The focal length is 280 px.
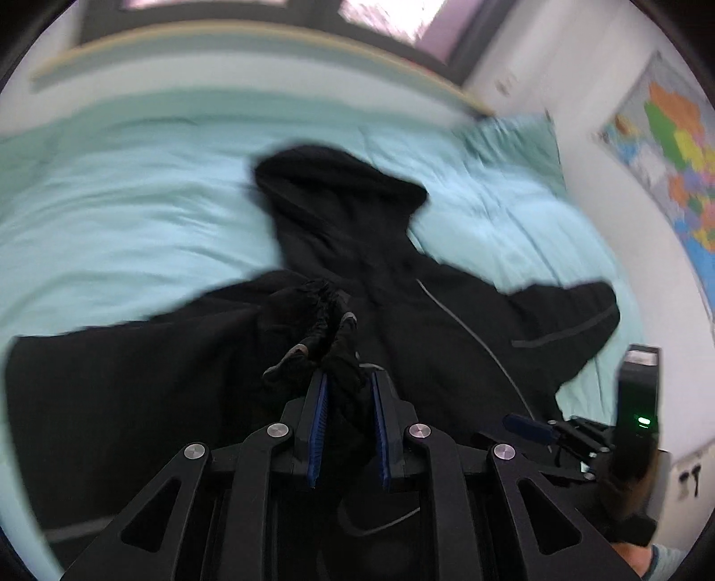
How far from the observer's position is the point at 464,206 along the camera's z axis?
0.60 m

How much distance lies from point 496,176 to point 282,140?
1.989ft

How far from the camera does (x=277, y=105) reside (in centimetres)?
44.8

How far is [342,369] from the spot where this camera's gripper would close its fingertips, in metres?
0.02

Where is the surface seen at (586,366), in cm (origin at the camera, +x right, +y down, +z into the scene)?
(53.6, 14.2, 45.3)

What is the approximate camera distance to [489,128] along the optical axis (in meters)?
0.66

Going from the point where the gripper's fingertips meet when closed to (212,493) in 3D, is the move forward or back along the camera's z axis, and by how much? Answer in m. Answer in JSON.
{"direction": "back", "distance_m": 0.072}

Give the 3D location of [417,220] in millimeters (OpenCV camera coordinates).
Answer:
(118, -157, 488)

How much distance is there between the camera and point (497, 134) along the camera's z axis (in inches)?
25.50

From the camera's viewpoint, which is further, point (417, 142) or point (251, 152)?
point (417, 142)

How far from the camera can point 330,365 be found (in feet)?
0.37

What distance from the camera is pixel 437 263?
412 mm

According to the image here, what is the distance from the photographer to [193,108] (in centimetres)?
35.5

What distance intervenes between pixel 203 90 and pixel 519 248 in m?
0.79

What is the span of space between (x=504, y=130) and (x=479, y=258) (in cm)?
50.5

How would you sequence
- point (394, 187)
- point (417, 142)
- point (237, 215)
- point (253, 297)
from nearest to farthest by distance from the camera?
point (253, 297), point (237, 215), point (394, 187), point (417, 142)

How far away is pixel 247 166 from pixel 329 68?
34.6 centimetres

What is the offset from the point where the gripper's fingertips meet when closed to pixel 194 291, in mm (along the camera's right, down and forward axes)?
(-164, -48, 123)

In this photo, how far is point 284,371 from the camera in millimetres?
121

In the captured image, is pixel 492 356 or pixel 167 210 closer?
pixel 167 210

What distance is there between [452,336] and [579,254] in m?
0.54

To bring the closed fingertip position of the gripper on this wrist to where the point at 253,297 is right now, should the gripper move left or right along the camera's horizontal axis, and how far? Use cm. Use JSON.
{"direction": "left", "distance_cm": 9.8}

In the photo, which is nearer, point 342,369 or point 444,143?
point 342,369

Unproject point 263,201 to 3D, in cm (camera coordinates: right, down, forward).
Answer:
(-12.6, -14.6, 35.7)

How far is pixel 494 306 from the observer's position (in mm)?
423

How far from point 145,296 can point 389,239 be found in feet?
1.03

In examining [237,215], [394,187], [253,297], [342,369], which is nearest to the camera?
[342,369]
